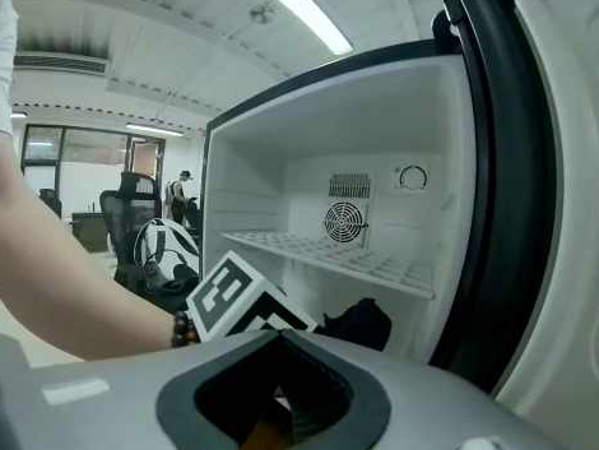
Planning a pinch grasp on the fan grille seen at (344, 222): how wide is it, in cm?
roughly 8.0 cm
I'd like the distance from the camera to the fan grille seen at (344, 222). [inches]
roughly 14.6 in
